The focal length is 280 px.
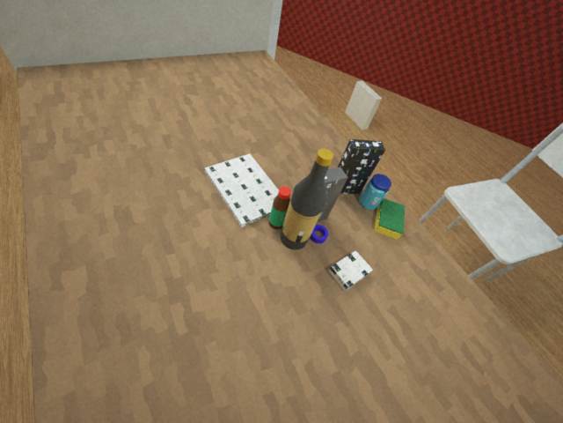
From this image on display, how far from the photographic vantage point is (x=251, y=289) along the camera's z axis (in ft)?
2.174

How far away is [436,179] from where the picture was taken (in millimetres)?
2207

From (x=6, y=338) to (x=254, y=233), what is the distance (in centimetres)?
120.7

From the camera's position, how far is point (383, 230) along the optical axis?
810 millimetres

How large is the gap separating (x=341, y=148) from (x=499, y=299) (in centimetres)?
142.2

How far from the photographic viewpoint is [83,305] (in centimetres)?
58.4

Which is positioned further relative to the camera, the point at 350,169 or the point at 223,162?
the point at 223,162

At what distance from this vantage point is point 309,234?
2.308 ft

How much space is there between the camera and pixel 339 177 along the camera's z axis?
0.679 meters

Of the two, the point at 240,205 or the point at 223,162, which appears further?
the point at 223,162

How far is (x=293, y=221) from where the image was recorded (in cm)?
65.8

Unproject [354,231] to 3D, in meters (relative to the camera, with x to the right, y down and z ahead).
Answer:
(0.212, 0.057, 0.815)

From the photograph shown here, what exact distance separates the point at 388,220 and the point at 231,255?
45.1cm

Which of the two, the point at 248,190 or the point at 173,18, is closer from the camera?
the point at 248,190

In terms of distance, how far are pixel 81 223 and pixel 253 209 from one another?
0.424 m

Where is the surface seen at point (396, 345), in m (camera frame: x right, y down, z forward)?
(0.260, 0.302, 0.641)

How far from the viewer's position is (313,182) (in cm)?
57.2
